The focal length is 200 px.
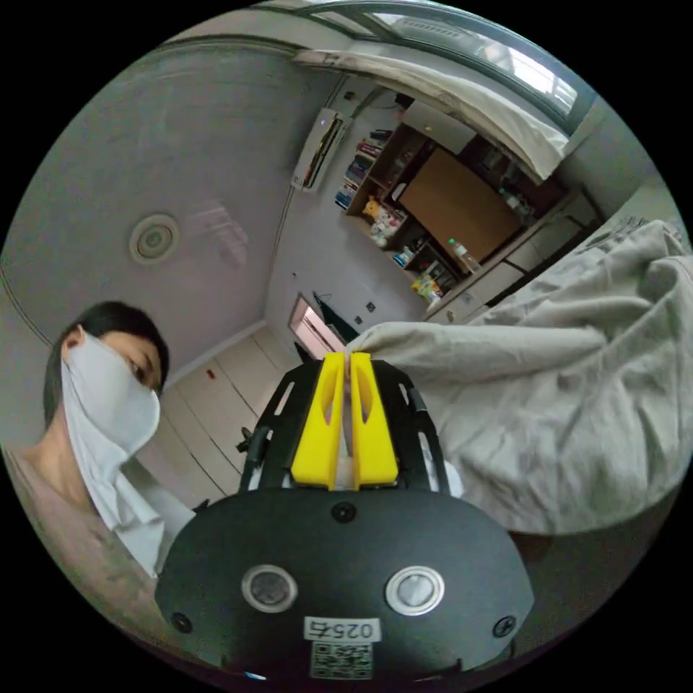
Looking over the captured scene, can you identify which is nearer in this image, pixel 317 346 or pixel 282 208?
pixel 282 208

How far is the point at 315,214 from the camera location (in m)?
2.24

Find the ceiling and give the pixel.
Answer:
(180, 144)

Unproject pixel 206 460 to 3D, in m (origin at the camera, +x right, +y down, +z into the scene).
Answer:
(-2.682, 1.984, 2.990)

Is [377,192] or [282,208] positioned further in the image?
[282,208]

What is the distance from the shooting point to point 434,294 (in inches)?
68.06

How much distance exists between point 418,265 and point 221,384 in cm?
406.8

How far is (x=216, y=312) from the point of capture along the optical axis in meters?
3.15

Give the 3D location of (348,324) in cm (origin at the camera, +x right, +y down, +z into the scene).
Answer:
(0.0, -46.2, 308.3)

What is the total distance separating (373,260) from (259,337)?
129.81 inches

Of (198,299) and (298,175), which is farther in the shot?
(198,299)

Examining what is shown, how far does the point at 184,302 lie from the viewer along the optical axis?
2.40 m

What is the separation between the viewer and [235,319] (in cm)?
376.8

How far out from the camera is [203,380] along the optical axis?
3.57 m

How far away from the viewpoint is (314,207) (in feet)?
7.19

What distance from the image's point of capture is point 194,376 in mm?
3507

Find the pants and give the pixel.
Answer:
(564, 405)

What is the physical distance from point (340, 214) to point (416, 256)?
111.0 centimetres

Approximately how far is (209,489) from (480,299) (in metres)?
4.80
